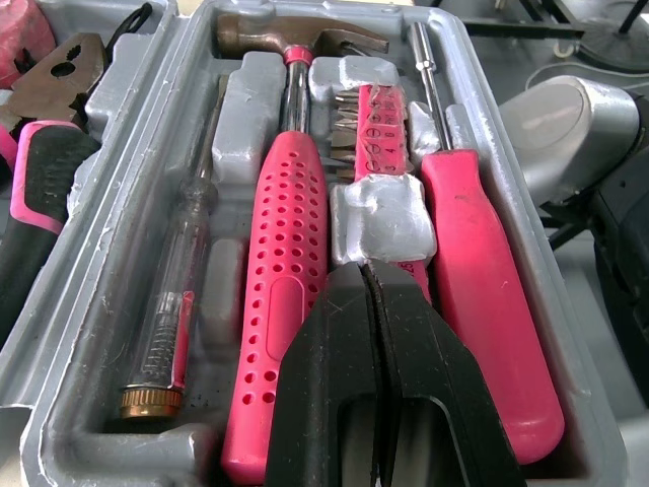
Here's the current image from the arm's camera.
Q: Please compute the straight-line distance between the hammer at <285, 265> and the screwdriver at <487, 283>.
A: 53 mm
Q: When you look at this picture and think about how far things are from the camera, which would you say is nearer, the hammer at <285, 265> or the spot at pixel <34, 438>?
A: the spot at pixel <34, 438>
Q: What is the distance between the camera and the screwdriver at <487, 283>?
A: 105 mm
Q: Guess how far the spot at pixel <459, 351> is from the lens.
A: 65 mm
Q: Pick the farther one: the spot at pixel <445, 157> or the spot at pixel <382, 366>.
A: the spot at pixel <445, 157>
